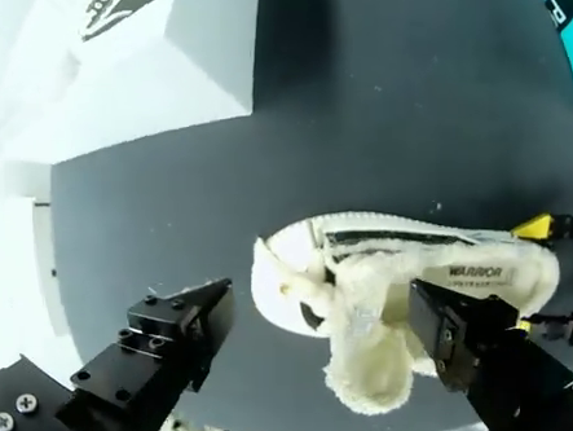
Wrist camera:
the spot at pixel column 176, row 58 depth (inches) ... 5
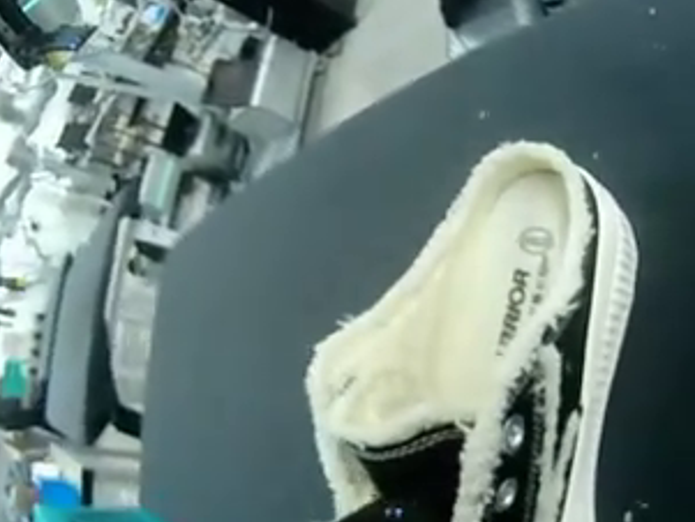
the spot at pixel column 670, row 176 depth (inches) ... 7
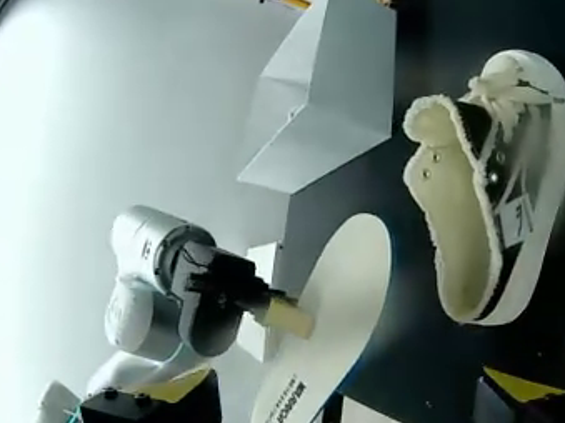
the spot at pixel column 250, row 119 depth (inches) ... 32
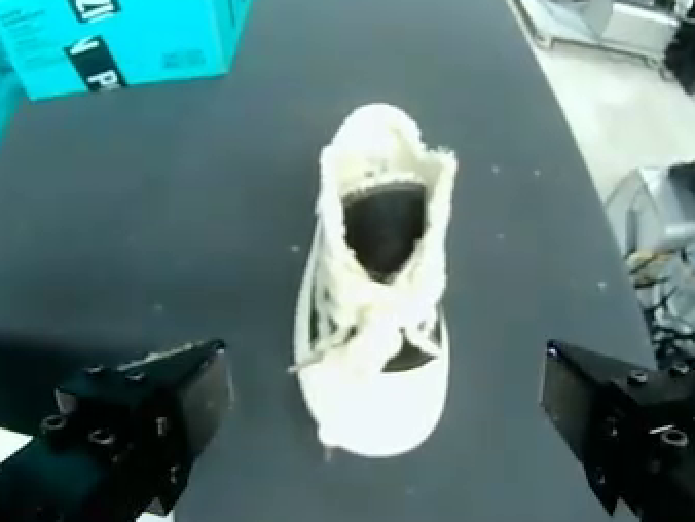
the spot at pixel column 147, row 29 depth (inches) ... 14
